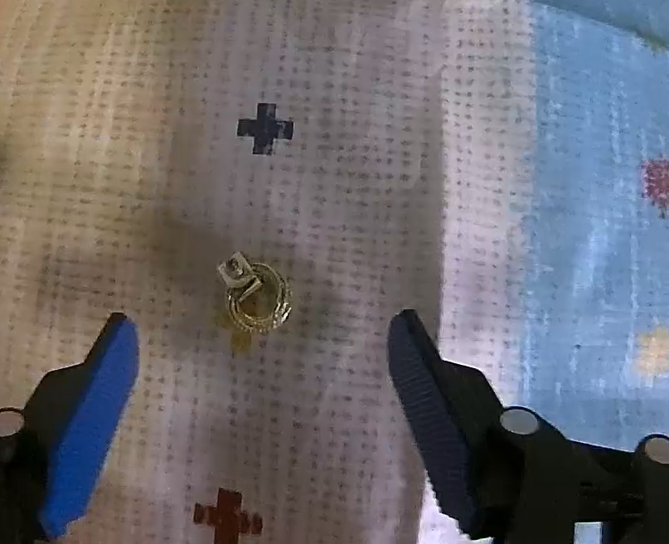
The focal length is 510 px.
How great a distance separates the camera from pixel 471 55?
0.150 m

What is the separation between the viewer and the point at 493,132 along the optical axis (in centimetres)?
14.9

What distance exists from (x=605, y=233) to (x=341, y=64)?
0.102 meters

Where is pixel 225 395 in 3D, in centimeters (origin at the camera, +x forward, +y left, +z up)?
(13.7, 2.9, -3.5)

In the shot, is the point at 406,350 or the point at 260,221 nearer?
the point at 406,350

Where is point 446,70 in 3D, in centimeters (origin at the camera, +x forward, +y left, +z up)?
(15.0, -3.7, 6.2)

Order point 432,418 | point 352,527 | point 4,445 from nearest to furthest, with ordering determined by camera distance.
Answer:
1. point 4,445
2. point 432,418
3. point 352,527

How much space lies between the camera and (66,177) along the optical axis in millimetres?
140

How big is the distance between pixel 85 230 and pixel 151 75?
0.053 meters

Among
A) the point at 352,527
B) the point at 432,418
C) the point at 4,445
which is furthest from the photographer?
the point at 352,527

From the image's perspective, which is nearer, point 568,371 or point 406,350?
point 406,350

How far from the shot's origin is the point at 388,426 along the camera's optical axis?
0.450ft

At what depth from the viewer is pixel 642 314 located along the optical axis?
5.94 inches

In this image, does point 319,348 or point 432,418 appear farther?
point 319,348

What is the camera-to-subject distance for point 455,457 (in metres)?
0.083

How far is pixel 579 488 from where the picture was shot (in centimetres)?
6.7

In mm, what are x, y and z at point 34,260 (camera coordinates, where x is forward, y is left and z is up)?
(136, 91, 1)

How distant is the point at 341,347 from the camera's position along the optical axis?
140 mm

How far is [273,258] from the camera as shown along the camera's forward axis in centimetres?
14.1

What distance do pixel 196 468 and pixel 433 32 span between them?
151 mm

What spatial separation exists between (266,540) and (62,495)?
79 mm

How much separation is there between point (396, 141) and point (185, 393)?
0.095 meters
